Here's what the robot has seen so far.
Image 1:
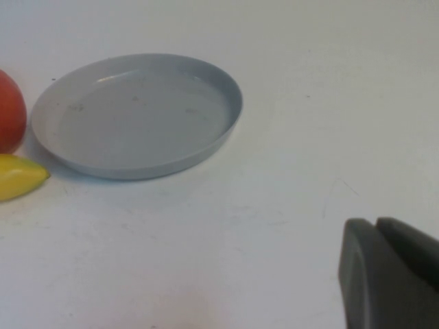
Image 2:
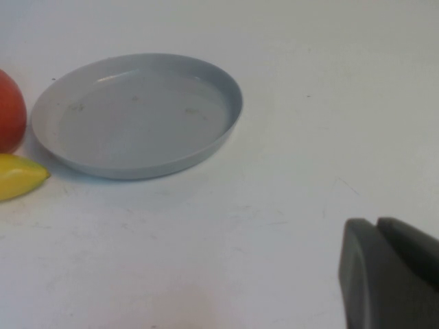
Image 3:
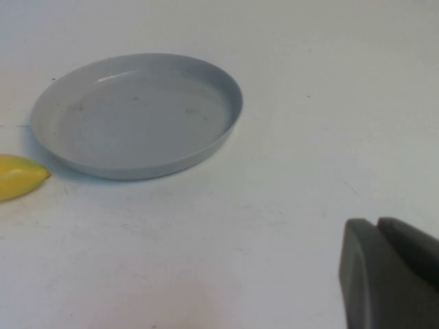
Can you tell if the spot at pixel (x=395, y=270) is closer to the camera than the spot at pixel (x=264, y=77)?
Yes
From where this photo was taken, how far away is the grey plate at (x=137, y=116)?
38.1 centimeters
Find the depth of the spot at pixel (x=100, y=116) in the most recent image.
38.1 centimeters
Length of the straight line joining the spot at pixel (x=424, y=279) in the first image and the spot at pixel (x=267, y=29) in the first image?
48.4 centimeters
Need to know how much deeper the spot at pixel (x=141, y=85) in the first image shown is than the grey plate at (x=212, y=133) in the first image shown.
6.0 centimeters
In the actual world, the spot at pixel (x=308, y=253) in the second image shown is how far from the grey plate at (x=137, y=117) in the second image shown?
20.0 centimeters
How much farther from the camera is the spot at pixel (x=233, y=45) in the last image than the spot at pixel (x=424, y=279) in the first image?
40.6 centimeters
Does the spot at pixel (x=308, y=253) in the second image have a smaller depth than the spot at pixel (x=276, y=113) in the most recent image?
Yes
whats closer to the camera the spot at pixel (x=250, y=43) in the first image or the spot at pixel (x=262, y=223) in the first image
The spot at pixel (x=262, y=223) in the first image
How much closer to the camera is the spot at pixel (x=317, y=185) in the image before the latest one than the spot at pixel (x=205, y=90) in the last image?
9.4 centimeters
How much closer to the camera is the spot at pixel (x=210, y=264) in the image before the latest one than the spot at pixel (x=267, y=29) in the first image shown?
26.1 centimeters
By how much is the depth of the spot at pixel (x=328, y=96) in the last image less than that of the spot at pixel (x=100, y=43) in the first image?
8.6 centimeters
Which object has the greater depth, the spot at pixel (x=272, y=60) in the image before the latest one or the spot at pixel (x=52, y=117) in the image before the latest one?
The spot at pixel (x=272, y=60) in the image before the latest one
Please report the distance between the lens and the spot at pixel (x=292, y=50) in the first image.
48.0 centimeters
